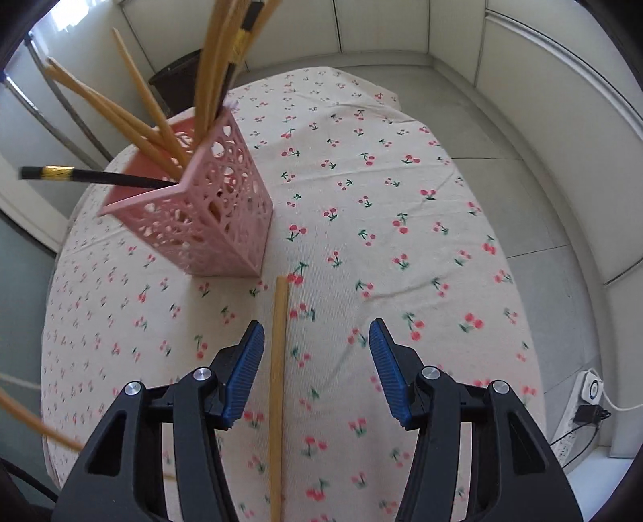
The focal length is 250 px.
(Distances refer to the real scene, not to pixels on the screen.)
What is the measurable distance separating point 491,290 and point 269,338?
0.163 metres

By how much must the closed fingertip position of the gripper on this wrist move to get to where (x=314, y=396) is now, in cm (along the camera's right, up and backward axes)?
(-0.3, -4.6, -1.1)

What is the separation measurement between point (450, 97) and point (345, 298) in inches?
37.81

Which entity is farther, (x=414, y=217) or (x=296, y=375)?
(x=414, y=217)

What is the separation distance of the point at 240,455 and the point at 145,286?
172 millimetres

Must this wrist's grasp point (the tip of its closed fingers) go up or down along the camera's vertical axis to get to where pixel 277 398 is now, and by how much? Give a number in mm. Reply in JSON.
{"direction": "down", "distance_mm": 48}

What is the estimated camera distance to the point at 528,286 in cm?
37.5

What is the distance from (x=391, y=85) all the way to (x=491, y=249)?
905 mm

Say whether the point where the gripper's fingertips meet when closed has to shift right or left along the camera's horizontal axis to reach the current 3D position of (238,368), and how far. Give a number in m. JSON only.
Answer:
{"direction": "left", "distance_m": 0.030}

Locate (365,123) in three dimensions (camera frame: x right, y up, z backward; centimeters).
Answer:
(5.4, 15.8, -24.1)

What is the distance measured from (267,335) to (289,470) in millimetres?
97

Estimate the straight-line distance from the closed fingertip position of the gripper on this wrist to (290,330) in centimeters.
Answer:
3.7

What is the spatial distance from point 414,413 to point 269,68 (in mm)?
1200

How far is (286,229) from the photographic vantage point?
196 mm

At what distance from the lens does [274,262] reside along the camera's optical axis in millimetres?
185

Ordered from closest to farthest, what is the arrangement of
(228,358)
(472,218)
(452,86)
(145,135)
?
(228,358), (145,135), (472,218), (452,86)

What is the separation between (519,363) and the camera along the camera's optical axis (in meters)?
0.120

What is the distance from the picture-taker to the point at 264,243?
0.188 metres

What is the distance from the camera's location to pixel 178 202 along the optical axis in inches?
3.87

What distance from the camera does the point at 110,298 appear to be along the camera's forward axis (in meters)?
0.200

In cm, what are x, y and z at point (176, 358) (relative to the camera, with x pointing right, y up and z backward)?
(-11.2, -7.4, -16.3)

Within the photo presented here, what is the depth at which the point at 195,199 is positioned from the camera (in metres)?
0.100

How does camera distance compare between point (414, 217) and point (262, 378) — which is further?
point (414, 217)

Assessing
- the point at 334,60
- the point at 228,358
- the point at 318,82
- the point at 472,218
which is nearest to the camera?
the point at 228,358

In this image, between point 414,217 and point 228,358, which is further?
point 414,217

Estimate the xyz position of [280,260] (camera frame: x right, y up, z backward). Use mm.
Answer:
(-28, 4, -185)

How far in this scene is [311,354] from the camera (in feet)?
0.499
